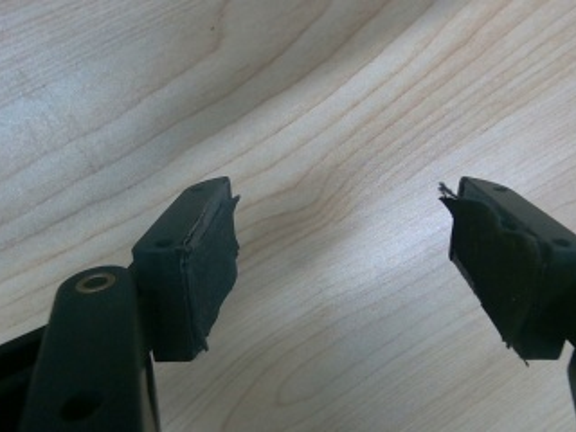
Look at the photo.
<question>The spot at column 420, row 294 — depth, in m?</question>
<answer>0.145 metres.</answer>
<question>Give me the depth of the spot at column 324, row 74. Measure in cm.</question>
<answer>13.9 centimetres.</answer>
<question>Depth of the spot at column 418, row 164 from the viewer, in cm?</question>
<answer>14.3 centimetres.</answer>
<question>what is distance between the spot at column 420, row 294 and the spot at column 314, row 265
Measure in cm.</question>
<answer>4.3 centimetres.</answer>
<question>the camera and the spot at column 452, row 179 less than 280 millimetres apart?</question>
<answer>Yes.</answer>
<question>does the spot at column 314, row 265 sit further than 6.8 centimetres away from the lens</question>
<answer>Yes.</answer>
